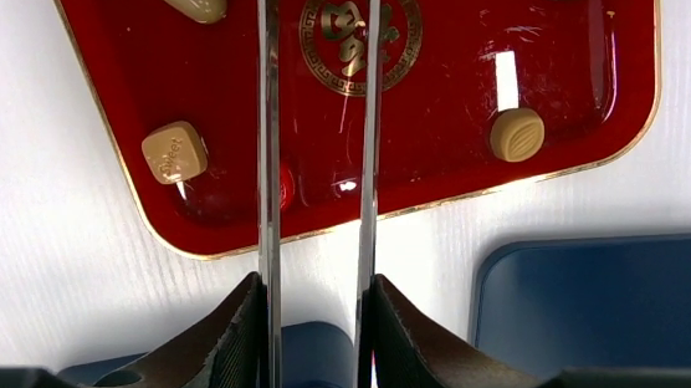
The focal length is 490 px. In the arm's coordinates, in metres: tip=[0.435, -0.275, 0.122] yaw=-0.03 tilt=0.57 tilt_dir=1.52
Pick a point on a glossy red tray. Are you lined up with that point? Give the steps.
Glossy red tray: pixel (462, 1)
Going straight down, the gripper lands at: (315, 205)
Error right in the picture ≈ 0.065 m
Error up in the picture ≈ 0.093 m
Picture right, in the arm's axes = (cos(yaw), sin(yaw)) = (cos(-0.03), sin(-0.03)) = (1.000, -0.030)
Picture up, in the arm's axes = (-sin(yaw), cos(yaw)) = (0.030, 1.000)
Move = error right · picture right + error up · picture up = 0.065 · (1.000, -0.030) + 0.093 · (0.030, 1.000) = (0.068, 0.091) m
Goal = tip + move = (0.435, -0.275) + (0.068, 0.091) = (0.503, -0.184) m
Length of the move = √(0.068² + 0.091²) = 0.114 m
Lined up (within 0.02 m)? 0.114 ≥ 0.02, so no
